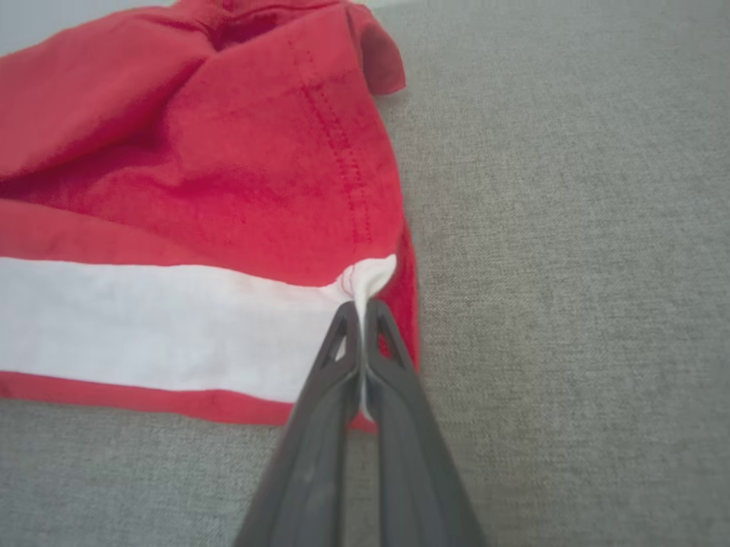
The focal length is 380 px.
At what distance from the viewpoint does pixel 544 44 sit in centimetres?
19.1

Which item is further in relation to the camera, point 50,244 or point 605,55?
point 605,55

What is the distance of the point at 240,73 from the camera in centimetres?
11.5

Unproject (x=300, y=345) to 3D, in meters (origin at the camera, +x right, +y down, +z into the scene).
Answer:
(-0.018, 0.020, 0.102)

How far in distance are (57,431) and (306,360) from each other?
7.7cm

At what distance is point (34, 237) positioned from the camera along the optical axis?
0.405 ft

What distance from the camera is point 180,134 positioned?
0.123 metres

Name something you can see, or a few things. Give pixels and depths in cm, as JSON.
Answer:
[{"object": "garment", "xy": [139, 198], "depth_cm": 13.1}]

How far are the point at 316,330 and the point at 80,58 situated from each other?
0.134 m

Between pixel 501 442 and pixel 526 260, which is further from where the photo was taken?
pixel 526 260

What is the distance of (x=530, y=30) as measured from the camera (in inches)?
7.96

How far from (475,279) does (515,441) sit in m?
0.046

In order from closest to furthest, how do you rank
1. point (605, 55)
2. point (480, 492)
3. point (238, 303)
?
point (480, 492) → point (238, 303) → point (605, 55)

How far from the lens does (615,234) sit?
0.117 meters

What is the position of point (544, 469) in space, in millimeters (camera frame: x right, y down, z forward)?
(42, 46, 86)

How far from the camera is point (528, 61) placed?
182 millimetres

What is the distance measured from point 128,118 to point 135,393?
0.090 m

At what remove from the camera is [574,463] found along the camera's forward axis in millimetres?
86
